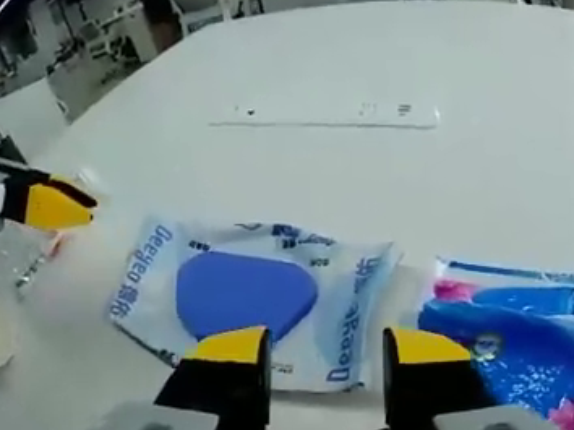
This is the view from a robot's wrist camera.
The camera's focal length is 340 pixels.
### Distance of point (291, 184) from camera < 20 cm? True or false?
False

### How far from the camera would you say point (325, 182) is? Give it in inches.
12.1 in

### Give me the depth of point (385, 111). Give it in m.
0.364 m

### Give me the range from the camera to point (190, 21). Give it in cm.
241.7 cm

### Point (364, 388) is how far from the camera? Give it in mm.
177 mm

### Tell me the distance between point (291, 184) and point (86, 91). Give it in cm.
452.7 cm

